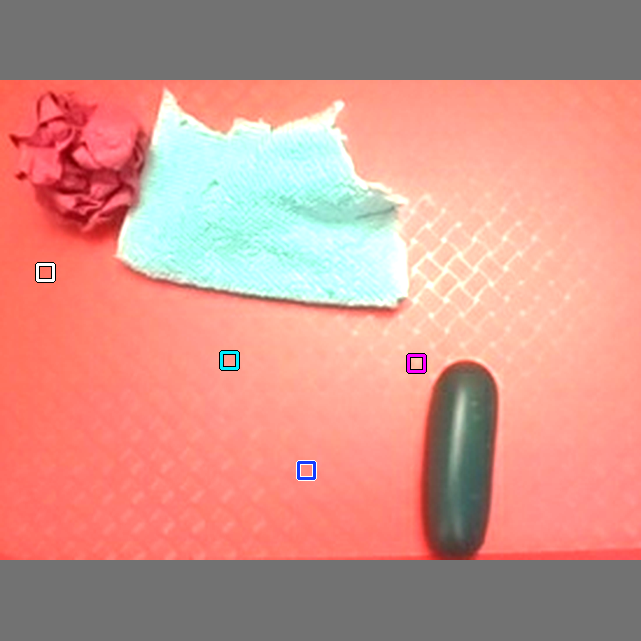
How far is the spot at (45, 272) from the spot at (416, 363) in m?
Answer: 0.156 m
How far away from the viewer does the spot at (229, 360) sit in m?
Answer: 0.317 m
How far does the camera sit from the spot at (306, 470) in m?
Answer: 0.305 m
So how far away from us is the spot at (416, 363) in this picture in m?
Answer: 0.307 m
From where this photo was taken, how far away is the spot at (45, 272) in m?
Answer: 0.332 m
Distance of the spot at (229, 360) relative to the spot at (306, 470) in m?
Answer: 0.054 m
